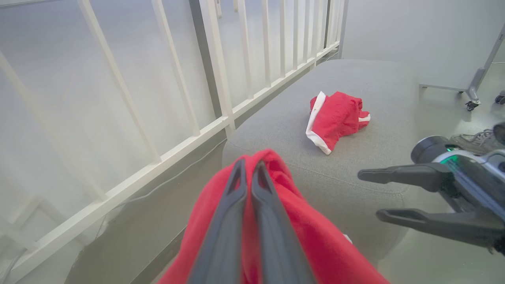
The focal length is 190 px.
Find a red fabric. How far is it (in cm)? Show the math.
Position in the image: (337, 123)
Opposite edges: (325, 99), (351, 134)
Size in the image = √((351 − 325)² + (134 − 99)²) = 44 px
Real size ≈ 12.8 cm
Depth = focal length × real size ÷ size in the image = 190 × 12.8 ÷ 44 = 55.3 cm
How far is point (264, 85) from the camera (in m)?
1.298
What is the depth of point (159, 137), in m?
1.001
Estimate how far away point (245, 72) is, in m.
1.065
